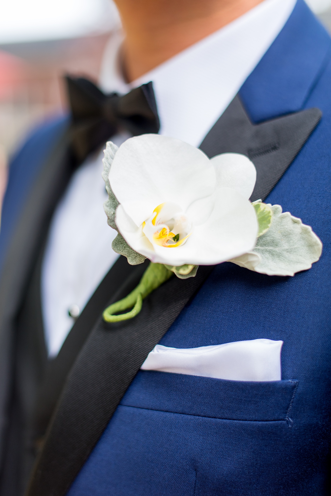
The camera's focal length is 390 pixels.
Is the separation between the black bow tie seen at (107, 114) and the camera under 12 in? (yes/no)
No

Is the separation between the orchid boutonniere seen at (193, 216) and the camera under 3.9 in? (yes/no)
No

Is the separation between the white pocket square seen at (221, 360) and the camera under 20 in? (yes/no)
Yes

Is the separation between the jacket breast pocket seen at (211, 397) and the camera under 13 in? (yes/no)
Yes

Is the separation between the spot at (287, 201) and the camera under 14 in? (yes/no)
Yes

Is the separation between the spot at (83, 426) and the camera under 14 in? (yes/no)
Yes

